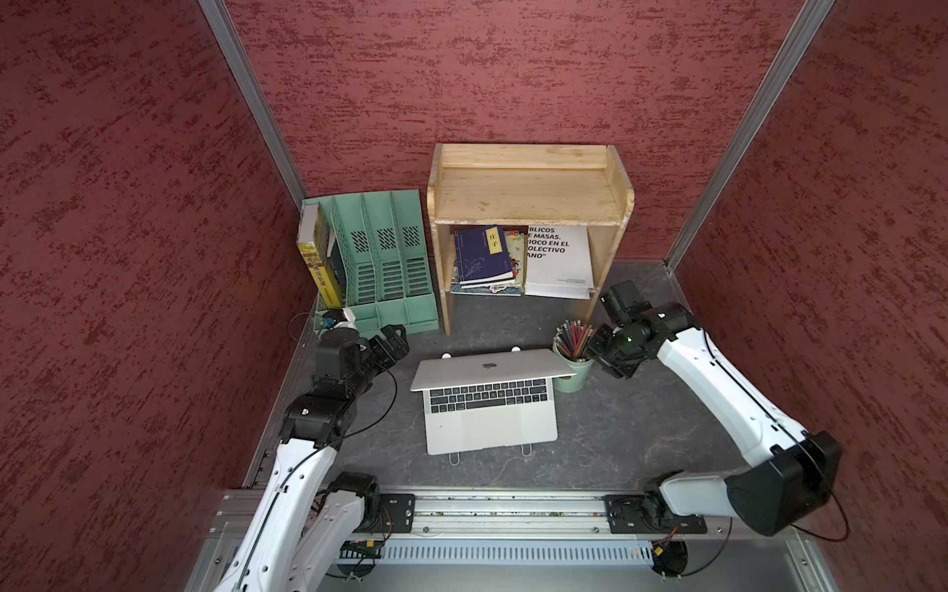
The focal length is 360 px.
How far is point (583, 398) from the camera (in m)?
0.927
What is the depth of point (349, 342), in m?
0.538
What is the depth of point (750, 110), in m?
0.870
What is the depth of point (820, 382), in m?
0.717
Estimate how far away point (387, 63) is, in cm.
79.0
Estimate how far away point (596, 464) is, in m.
0.822
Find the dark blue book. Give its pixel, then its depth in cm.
(482, 254), 90.5 cm
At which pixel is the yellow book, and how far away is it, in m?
(312, 239), 0.909 m
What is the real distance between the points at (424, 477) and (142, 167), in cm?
78.3
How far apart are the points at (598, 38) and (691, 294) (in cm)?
79.8
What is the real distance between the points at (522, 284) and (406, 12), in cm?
61.8
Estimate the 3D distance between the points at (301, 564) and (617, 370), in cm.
59.4
